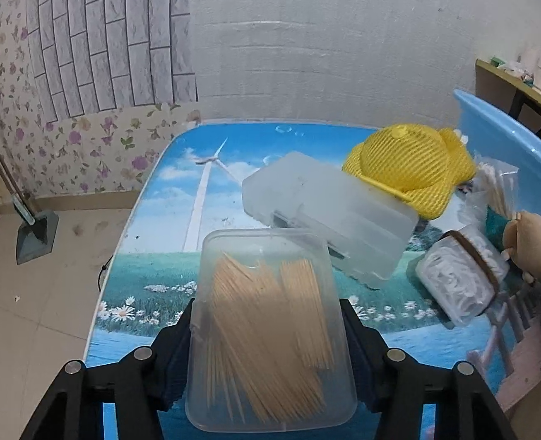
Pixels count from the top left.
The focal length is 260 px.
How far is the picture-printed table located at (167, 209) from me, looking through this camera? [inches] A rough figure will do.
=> 8in
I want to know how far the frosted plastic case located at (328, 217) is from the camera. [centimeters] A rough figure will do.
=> 15cm
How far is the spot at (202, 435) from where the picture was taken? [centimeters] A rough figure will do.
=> 8cm
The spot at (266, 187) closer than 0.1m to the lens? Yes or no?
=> No
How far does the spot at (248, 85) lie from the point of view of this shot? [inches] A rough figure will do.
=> 26in
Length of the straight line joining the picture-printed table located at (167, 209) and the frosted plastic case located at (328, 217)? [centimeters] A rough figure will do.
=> 13cm
